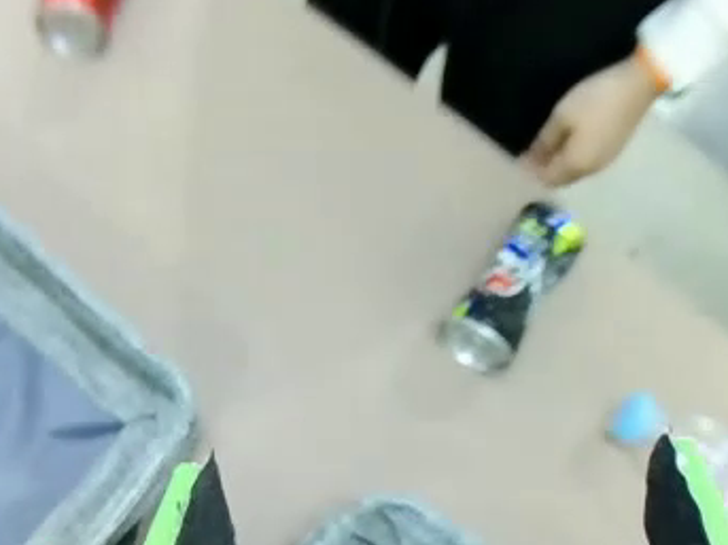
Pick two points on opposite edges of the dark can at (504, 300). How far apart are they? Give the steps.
Actual span ≈ 12.0 cm
Opposite edges: (460, 364), (567, 213)
Span in pixels = sqrt((567 - 460)^2 + (364 - 213)^2) = 185 px
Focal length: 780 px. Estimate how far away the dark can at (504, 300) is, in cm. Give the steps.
Distance = focal length * actual span / span in pixels = 780 * 12.0 / 185 = 50.6 cm
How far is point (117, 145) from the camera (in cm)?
49.0
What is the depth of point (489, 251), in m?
0.532
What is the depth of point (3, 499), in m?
0.383
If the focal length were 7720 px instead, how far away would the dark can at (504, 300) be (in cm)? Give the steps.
Distance = focal length * actual span / span in pixels = 7720 * 12.0 / 185 = 500.8 cm
